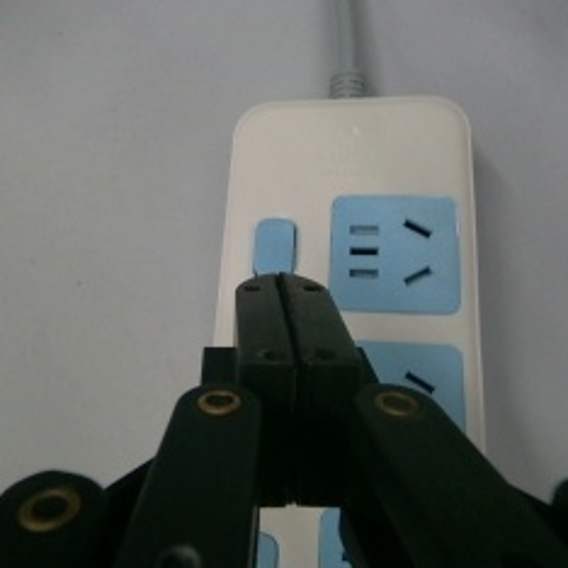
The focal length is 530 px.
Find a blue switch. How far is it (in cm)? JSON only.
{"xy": [275, 231], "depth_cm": 15.3}
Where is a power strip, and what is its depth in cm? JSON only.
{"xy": [350, 197], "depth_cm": 15.1}
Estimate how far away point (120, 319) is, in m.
0.187
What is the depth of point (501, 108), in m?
0.181
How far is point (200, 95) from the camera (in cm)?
20.7
